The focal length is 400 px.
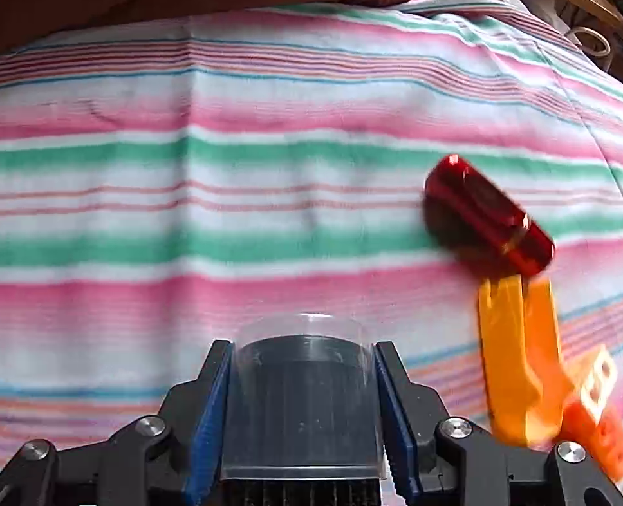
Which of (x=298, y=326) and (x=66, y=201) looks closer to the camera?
(x=298, y=326)

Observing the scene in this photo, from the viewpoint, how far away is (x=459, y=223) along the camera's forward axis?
0.183m

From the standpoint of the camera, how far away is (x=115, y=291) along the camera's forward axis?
0.126 metres

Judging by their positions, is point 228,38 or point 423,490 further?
point 228,38

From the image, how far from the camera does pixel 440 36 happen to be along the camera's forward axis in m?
0.262

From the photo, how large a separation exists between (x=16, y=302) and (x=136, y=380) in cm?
5.5

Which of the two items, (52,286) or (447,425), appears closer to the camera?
(447,425)

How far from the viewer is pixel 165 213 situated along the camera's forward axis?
0.144 m

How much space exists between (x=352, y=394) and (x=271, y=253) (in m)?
0.073

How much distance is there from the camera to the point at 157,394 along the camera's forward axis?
11.5 cm

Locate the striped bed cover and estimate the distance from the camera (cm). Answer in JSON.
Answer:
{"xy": [112, 209], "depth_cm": 13.9}

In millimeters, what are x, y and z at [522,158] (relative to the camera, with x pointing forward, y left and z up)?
(222, -135, 60)

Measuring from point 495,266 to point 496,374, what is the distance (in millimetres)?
57

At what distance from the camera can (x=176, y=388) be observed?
0.300 ft

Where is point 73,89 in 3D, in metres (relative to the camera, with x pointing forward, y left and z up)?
(0.158, 0.118, 0.081)

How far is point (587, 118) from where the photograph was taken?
0.288 metres

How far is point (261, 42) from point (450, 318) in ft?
0.588

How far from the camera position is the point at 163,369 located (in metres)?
0.119
